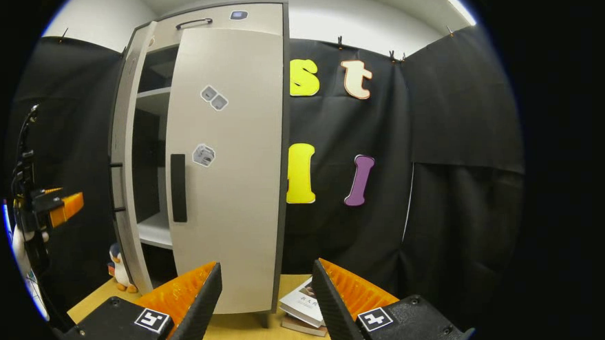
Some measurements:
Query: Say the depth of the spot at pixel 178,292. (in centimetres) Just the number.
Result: 8.2
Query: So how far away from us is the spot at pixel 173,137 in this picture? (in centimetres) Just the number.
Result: 33.7
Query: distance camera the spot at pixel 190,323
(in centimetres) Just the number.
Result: 5.8
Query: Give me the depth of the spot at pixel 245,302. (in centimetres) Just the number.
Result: 40.7
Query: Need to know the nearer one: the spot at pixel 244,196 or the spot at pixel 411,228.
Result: spot at pixel 244,196
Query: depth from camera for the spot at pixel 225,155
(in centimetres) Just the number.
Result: 37.6
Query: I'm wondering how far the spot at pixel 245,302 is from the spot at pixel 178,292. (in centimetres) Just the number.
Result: 44.5
